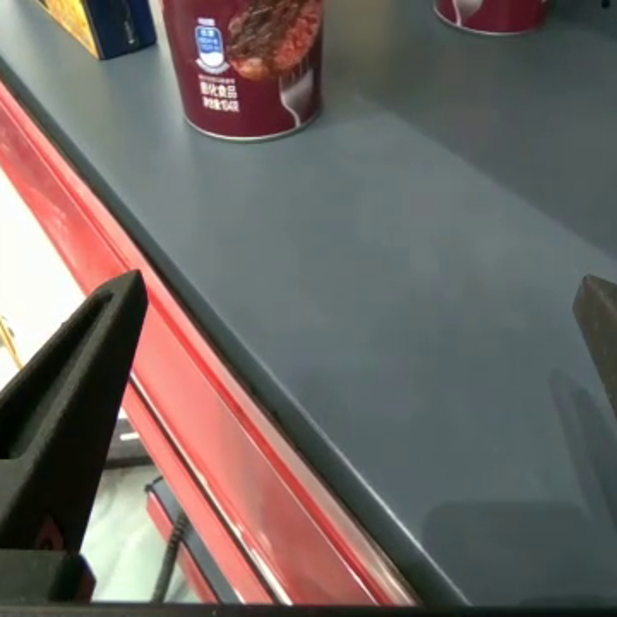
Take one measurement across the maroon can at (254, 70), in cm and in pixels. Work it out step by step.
Real size ≈ 6.5 cm
Opposite edges: (175, 70), (321, 70)
Size in pixels = 321 - 175 = 146 px
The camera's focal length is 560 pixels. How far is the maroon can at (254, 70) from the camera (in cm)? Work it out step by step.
Depth = focal length × real size / size in pixels = 560 × 6.5 / 146 = 24.9 cm
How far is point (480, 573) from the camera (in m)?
0.140
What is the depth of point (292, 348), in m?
0.185
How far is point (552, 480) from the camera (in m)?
0.156
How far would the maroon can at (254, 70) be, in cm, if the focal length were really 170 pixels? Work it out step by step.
Depth = focal length × real size / size in pixels = 170 × 6.5 / 146 = 7.6 cm
